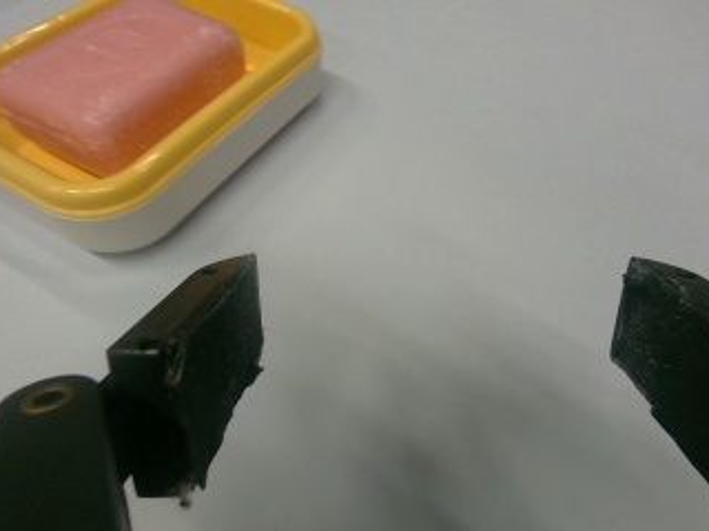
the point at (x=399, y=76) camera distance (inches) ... 9.6
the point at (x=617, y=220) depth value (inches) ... 7.6
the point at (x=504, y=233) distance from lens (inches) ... 7.4
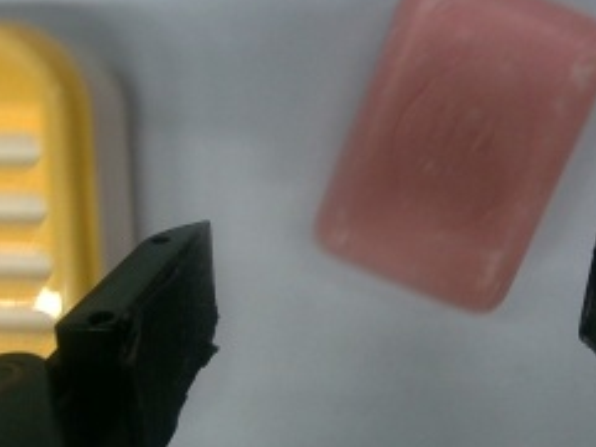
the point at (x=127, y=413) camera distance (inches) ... 2.8
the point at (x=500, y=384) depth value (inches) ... 6.3
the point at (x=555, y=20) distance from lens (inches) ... 4.6
